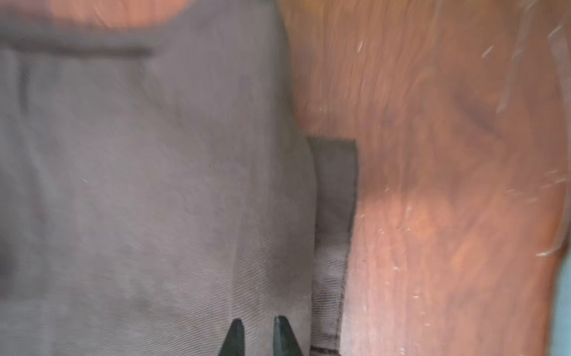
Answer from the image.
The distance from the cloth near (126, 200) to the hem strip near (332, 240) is 130 mm.
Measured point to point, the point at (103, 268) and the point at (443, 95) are 229 mm apart.
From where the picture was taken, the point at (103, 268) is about 154 mm away.
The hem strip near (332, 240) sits 160 mm from the camera.
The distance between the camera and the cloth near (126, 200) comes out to 151 mm.
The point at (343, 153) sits 160 mm from the camera.
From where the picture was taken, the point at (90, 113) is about 166 mm away.
